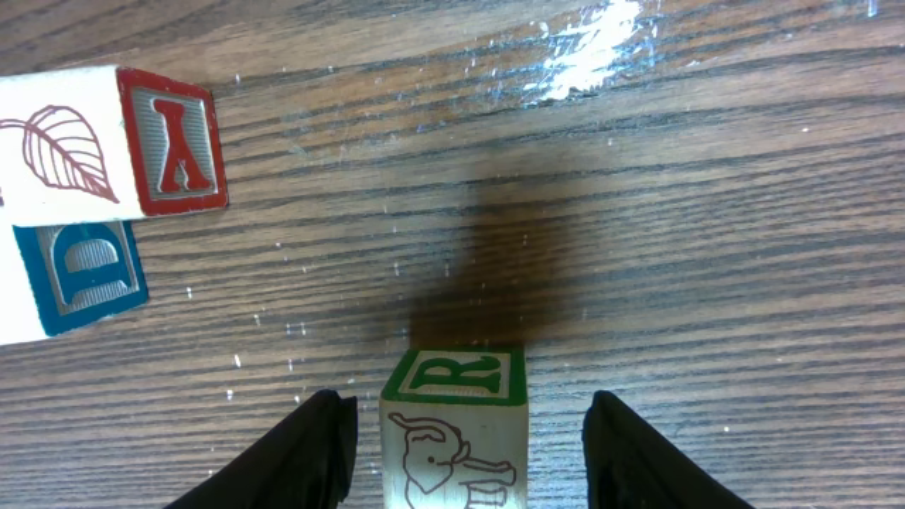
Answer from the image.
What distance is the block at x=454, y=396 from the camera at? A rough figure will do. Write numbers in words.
nine centimetres
